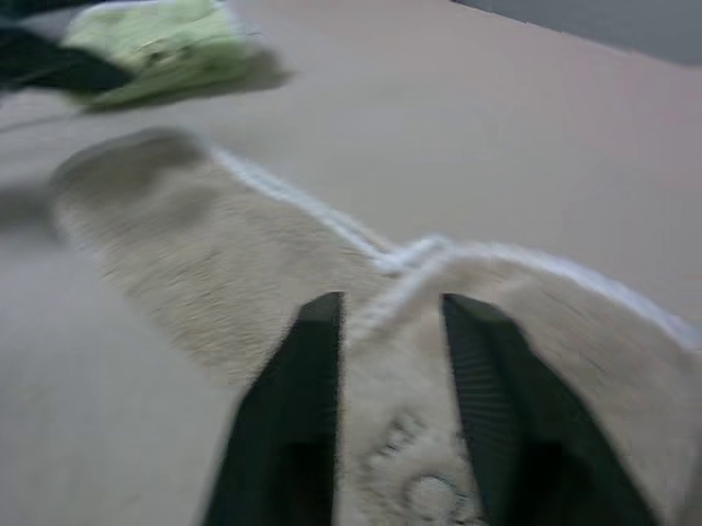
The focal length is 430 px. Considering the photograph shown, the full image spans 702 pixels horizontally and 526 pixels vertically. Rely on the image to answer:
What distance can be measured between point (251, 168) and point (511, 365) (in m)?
0.26

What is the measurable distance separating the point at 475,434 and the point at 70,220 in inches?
10.99

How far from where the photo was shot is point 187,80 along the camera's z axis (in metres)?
0.40

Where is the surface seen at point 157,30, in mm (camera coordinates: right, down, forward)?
(-174, -217, 397)

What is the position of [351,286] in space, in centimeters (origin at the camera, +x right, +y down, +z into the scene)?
(0.3, 1.2, 21.6)

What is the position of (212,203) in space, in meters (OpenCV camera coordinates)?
(-0.084, -0.038, 0.273)

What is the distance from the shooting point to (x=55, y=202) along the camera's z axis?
283 millimetres

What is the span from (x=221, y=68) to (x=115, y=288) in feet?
0.85

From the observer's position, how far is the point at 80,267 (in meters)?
0.24

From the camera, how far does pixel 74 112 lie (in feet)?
1.25

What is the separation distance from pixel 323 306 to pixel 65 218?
9.88 inches

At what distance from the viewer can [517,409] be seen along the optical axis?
0.212 feet

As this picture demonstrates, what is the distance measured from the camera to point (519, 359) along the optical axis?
0.234 ft

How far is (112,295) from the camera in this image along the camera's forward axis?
0.23m

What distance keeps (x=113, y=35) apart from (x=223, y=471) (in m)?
0.46

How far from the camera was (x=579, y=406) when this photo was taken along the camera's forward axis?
65 millimetres

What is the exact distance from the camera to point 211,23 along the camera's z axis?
1.285ft

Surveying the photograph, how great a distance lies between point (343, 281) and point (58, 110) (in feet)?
1.11
